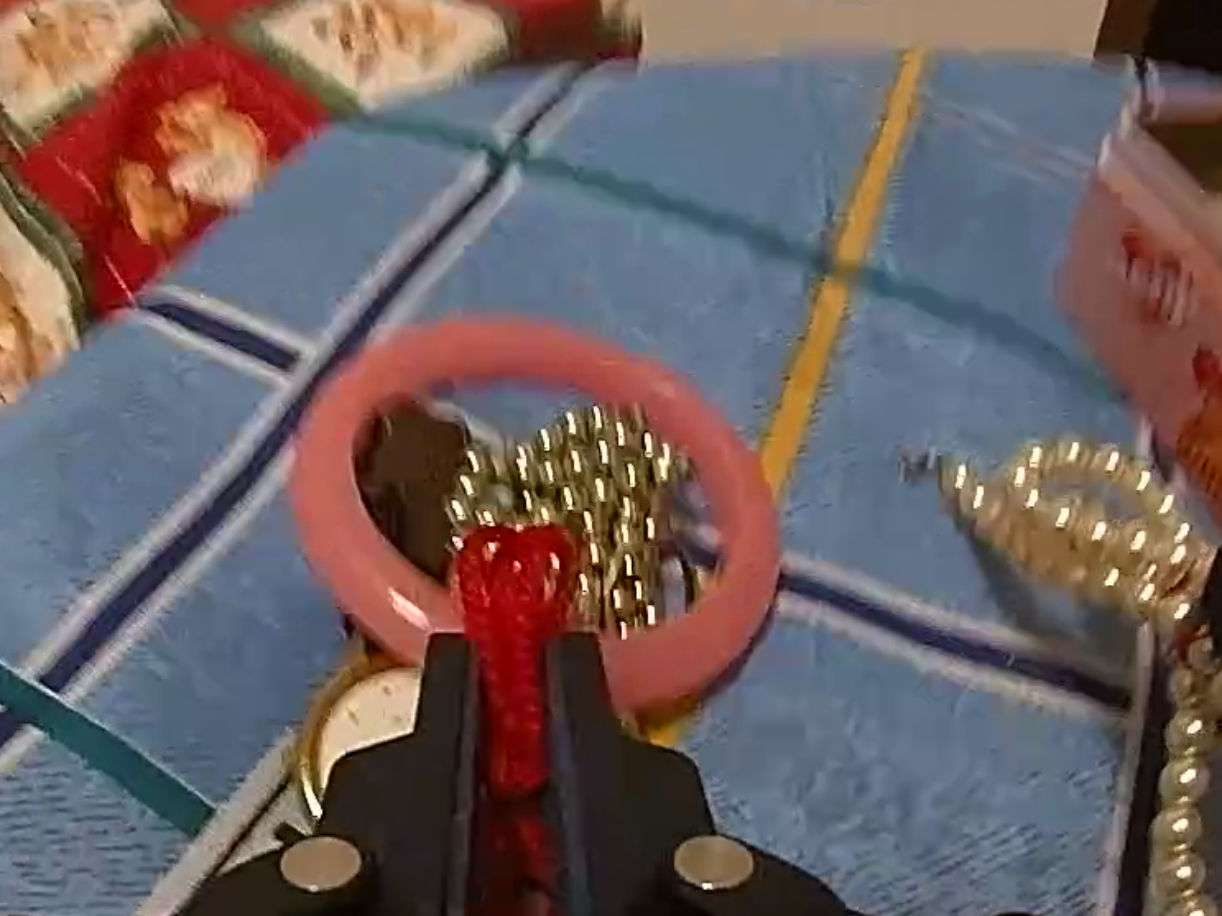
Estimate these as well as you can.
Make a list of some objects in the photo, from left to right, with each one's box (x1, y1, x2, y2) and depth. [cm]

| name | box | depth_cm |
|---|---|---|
| pink ring | [291, 319, 780, 717] | 14.2 |
| gold round watch | [293, 643, 421, 822] | 13.5 |

